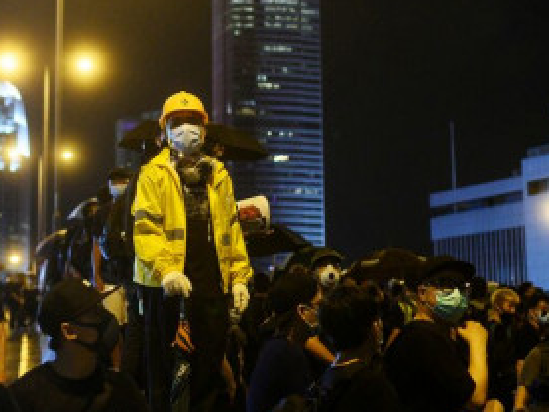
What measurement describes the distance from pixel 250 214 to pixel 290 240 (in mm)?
1297

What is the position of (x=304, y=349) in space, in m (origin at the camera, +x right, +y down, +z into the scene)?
(0.21, 1.07, 8.40)

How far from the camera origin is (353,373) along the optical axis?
5.91m

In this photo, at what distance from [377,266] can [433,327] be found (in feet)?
14.3

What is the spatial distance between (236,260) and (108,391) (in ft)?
7.51

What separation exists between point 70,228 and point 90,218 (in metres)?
1.96

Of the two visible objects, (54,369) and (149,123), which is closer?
(54,369)

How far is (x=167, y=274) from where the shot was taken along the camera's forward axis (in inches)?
280

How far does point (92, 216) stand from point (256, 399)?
4.49 metres

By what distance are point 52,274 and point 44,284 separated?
2.92ft

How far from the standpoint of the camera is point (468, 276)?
9.13 m

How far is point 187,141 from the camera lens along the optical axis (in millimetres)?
7723

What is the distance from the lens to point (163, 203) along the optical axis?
7.44 m

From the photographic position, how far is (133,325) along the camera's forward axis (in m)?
8.82

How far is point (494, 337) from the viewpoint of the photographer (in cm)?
1107

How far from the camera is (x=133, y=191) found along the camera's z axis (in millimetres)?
7600

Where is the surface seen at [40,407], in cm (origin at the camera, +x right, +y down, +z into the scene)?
(-119, 102, 562)

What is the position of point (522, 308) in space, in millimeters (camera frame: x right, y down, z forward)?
(3148, 1285, 14607)

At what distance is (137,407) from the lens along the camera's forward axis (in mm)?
5746
